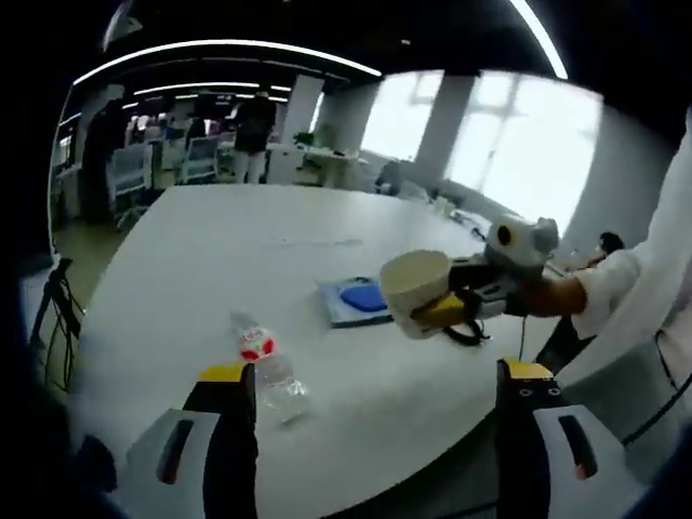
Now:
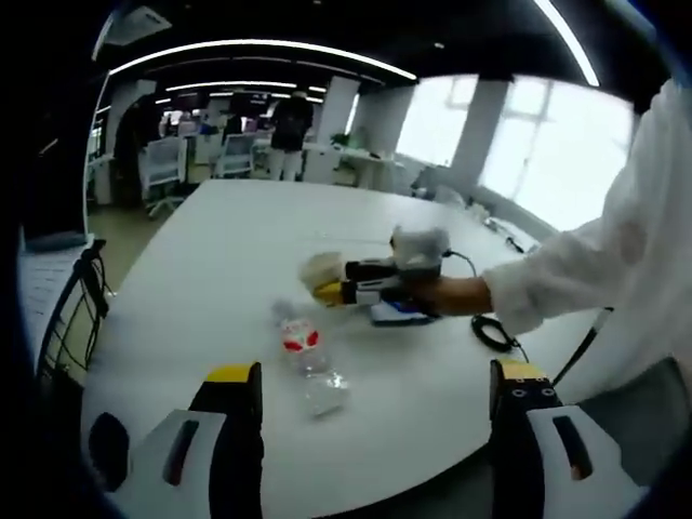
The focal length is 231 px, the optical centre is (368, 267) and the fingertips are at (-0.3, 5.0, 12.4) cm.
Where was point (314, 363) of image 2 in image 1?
[271, 371]
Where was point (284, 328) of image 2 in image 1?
[241, 337]
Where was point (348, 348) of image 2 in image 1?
[309, 354]
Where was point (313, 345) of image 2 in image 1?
[268, 353]
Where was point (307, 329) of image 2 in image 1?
[262, 337]
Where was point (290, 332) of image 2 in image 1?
[246, 341]
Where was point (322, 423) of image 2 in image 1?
[291, 430]
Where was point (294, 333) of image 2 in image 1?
[250, 342]
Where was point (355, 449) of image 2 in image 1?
[323, 455]
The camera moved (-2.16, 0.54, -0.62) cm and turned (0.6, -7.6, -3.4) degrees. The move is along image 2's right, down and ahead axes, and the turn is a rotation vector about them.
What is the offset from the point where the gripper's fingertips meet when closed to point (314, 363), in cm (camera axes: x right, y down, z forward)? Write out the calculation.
Same point in image 1: (271, 371)
Lens distortion: too large to triangulate
Depth by eye ≈ 24.7 cm
Right of the camera ≈ -6.3 cm
Down from the camera ≈ 11.2 cm
From the fingertips = (right, down, depth) - fingertips = (-6.3, 11.2, 24.7) - (-0.3, 5.0, 12.4) = (-6.0, 6.2, 12.3) cm
Between the fingers? no
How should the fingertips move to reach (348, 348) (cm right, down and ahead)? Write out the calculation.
Same point in image 1: (309, 354)
Lens distortion: too large to triangulate
Depth by eye ≈ 33.3 cm
Right of the camera ≈ -3.0 cm
Down from the camera ≈ 12.3 cm
From the fingertips = (right, down, depth) - fingertips = (-3.0, 12.3, 33.3) - (-0.3, 5.0, 12.4) = (-2.7, 7.3, 20.9) cm
Between the fingers? no
